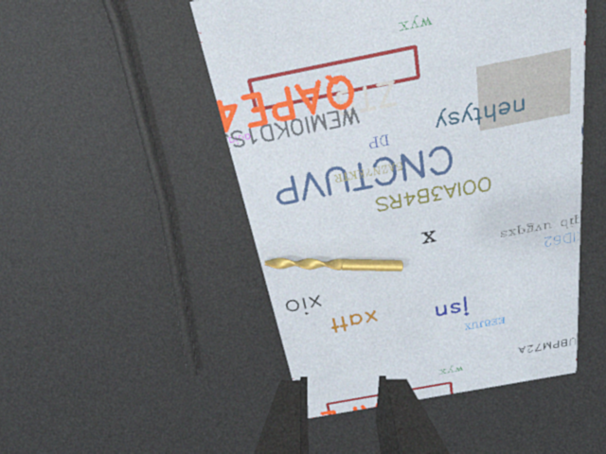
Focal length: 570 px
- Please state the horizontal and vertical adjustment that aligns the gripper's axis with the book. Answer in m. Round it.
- Right by 0.03 m / up by 0.02 m.
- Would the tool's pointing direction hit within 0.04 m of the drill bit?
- Yes.
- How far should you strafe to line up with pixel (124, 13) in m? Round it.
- Left by 0.07 m.
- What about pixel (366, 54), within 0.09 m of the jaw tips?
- No.
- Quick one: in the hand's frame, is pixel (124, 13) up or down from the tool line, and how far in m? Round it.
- Up by 0.08 m.
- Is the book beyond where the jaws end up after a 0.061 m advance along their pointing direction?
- Yes.
